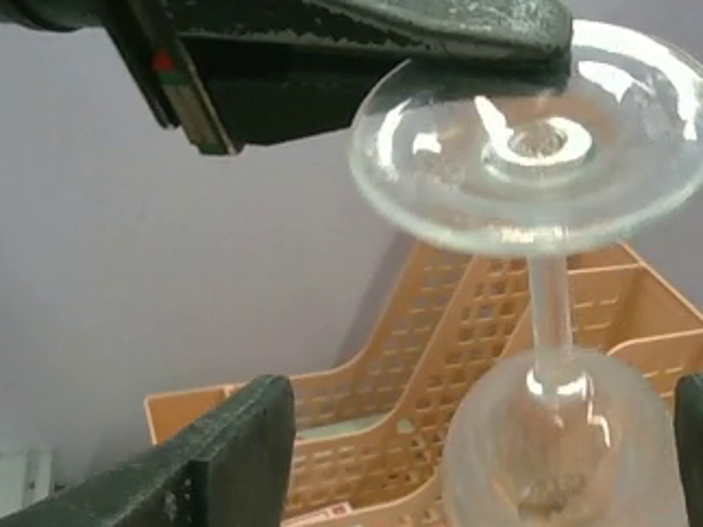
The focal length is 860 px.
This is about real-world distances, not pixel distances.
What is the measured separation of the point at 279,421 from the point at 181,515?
0.141 feet

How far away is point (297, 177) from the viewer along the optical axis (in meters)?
0.680

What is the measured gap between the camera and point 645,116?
0.489 feet

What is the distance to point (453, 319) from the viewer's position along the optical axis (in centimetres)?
65.2

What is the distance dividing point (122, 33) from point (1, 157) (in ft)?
1.581

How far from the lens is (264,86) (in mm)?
192

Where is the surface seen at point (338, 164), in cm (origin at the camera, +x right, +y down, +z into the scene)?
(-0.8, -7.7, 68.0)

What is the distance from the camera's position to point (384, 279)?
74.5cm

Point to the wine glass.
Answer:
(560, 506)

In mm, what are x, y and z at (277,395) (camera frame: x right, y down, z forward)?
(-12, 21, 140)

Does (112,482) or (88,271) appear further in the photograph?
(88,271)

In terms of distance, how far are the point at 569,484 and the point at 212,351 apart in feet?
1.913

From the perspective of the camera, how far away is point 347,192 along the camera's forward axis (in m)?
0.695

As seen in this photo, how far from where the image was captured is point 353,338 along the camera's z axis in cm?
77.2

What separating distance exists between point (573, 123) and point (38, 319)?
61.6cm

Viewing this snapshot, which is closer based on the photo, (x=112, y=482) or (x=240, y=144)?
(x=112, y=482)

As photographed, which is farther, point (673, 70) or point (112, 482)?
point (673, 70)

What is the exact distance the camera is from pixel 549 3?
0.548 feet
